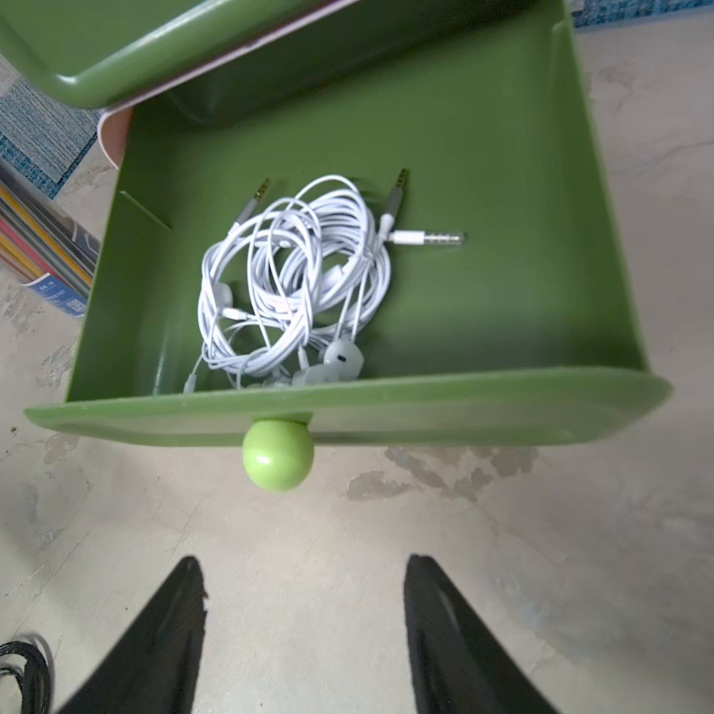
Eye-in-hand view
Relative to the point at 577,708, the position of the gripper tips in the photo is higher.
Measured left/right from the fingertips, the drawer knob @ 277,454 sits 1.0 cm left.
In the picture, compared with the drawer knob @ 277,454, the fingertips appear lower.
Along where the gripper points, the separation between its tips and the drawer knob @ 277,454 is 4.0 cm.
